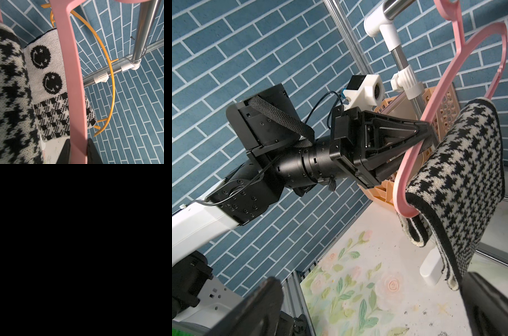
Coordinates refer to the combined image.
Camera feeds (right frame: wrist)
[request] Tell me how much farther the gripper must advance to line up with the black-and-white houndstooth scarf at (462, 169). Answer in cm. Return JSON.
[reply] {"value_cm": 17.0}
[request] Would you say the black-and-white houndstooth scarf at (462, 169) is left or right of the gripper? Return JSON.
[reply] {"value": "right"}
